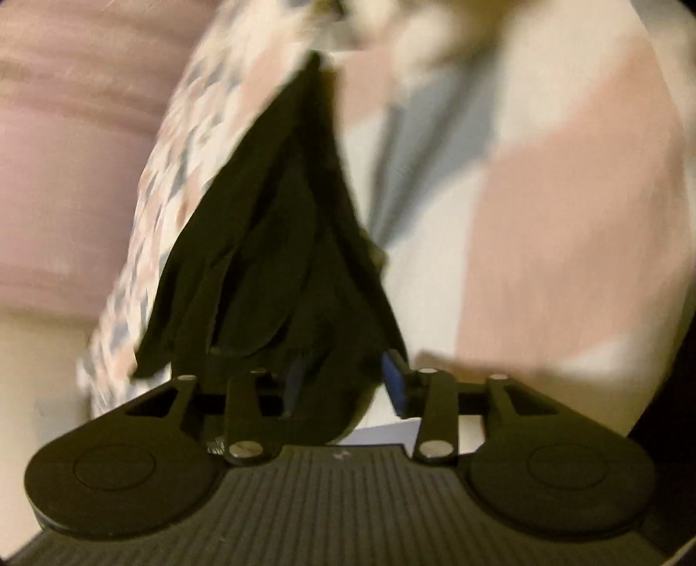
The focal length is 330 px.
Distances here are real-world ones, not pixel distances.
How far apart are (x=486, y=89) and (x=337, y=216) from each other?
0.476 ft

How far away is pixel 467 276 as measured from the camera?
175 mm

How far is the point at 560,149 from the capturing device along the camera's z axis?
0.458 ft

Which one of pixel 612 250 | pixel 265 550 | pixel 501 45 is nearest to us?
pixel 265 550

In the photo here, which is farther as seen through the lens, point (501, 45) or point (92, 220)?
point (92, 220)

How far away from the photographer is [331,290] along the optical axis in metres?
0.229

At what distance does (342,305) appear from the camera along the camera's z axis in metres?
0.221

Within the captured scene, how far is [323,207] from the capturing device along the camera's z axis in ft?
0.829

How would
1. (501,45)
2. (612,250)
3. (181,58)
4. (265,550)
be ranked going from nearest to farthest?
(265,550)
(612,250)
(501,45)
(181,58)

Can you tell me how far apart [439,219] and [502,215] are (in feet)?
0.137

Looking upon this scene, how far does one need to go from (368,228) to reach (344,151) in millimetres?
83

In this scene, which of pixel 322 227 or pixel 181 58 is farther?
pixel 181 58

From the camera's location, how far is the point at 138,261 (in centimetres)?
100.6

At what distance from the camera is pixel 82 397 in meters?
1.296

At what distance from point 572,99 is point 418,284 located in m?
0.154

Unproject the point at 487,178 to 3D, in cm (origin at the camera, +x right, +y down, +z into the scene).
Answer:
(8.7, -6.0, 17.2)

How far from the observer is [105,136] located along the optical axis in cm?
130.9

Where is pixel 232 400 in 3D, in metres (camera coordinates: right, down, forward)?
(-0.031, 0.034, 0.084)

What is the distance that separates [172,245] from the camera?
66.6 cm

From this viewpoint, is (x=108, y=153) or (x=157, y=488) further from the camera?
(x=108, y=153)

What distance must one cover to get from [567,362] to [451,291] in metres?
0.079

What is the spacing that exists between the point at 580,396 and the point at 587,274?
61 millimetres

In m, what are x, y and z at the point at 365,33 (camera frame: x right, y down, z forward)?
(0.026, -0.262, 0.275)
